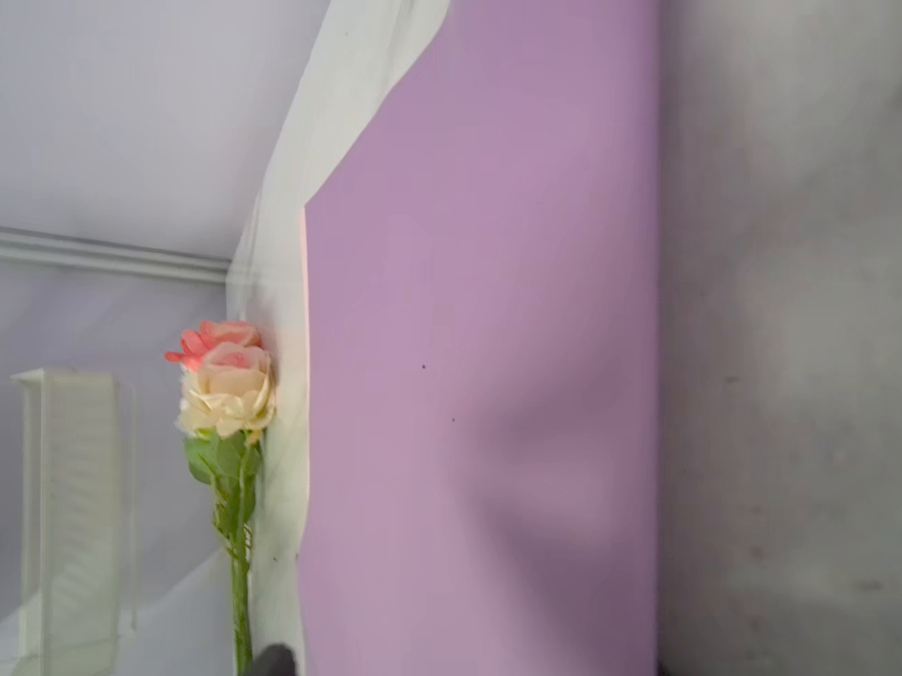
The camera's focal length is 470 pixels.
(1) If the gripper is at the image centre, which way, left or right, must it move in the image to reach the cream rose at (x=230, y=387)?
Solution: left
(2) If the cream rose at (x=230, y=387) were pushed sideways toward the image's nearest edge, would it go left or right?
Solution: left
